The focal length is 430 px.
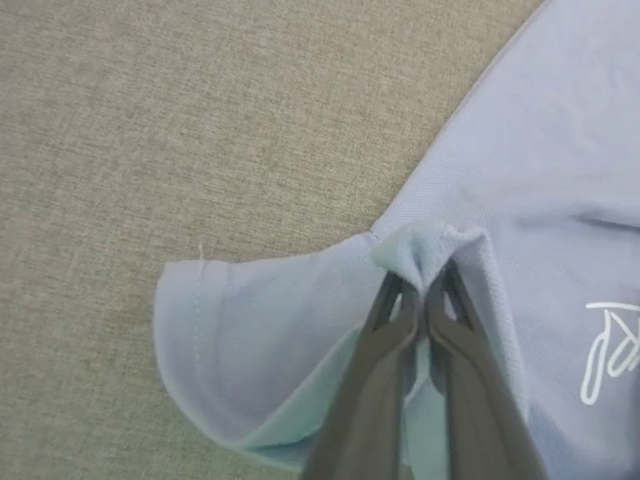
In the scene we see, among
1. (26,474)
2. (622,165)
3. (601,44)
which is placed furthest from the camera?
(601,44)

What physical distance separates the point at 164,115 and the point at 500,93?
134 millimetres

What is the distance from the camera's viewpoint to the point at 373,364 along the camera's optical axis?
0.232ft

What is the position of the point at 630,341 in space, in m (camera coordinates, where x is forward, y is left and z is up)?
(0.137, -0.114, -0.038)

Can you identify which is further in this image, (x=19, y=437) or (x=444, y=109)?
(x=444, y=109)

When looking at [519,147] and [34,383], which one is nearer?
[34,383]

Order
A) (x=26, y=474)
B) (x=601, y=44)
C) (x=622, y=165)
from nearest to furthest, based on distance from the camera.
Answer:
(x=26, y=474) < (x=622, y=165) < (x=601, y=44)

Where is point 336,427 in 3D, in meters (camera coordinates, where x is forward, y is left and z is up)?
(0.063, -0.003, -0.027)

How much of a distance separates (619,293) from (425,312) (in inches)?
4.35

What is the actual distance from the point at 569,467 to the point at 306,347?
95mm

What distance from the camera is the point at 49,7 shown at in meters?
0.179

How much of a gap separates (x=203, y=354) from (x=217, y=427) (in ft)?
0.071

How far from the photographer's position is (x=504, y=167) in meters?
0.160

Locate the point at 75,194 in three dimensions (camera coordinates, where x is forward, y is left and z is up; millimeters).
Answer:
(154, 79, 15)

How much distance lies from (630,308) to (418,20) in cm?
15.5

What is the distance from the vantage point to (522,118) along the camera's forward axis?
168mm

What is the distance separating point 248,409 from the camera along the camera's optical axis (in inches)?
5.23

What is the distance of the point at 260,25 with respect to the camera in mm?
180

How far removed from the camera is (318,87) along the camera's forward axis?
0.173 meters

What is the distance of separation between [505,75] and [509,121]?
2.4 cm

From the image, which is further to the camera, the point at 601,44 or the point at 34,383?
the point at 601,44

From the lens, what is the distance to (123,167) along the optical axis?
0.158 metres

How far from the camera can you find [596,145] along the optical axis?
16.5 cm
